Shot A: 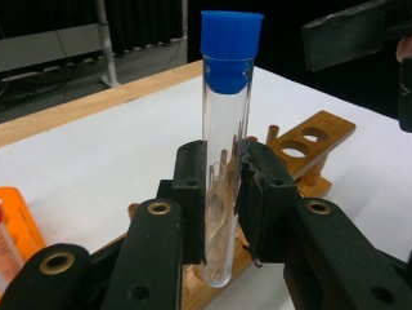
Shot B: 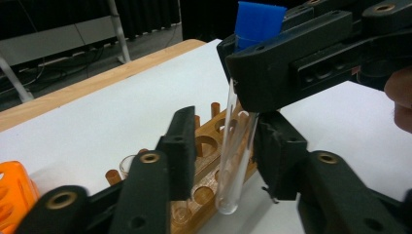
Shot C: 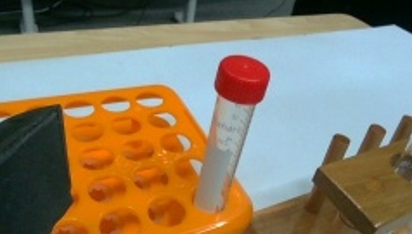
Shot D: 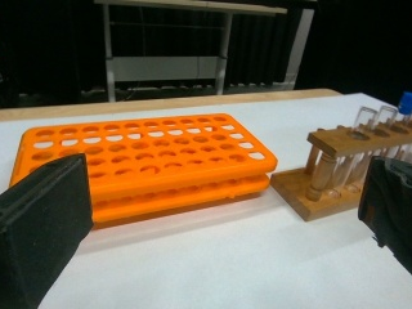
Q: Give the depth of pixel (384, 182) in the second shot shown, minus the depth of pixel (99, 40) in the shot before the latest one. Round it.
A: -0.2 metres
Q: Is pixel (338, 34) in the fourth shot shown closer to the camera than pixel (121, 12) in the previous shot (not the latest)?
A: yes
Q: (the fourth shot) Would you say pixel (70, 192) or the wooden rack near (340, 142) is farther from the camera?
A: the wooden rack near (340, 142)
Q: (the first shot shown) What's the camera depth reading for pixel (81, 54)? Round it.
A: roughly 2.0 metres
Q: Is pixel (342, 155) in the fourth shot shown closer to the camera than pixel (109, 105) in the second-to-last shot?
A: yes
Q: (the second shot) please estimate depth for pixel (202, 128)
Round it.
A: roughly 0.2 metres
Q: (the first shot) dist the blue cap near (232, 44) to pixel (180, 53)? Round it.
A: roughly 2.4 metres
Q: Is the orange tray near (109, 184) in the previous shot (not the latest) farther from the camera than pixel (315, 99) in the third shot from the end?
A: no
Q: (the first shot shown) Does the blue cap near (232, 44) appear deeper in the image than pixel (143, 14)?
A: no
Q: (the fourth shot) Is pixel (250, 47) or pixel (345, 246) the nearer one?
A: pixel (345, 246)
